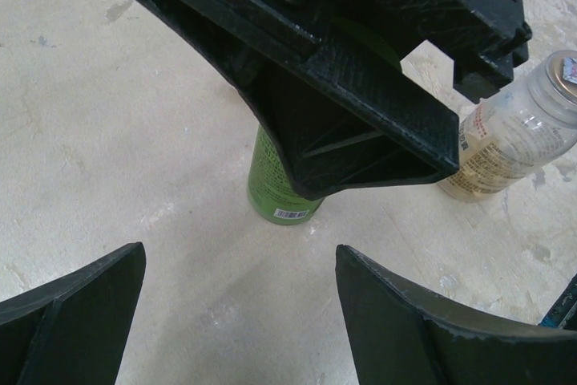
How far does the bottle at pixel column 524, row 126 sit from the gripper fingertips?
around 16.6 cm
